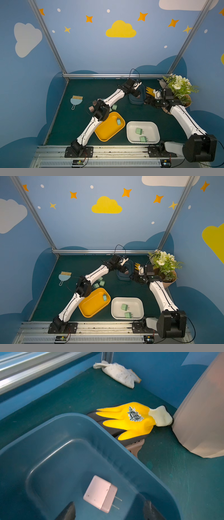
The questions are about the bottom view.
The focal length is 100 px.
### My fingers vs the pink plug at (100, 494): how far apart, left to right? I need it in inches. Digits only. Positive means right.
-0.6

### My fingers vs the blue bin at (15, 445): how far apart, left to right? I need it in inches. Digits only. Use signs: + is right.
-5.0

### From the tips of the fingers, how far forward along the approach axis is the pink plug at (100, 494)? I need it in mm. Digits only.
49

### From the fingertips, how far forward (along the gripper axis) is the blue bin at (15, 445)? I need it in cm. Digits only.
5.6

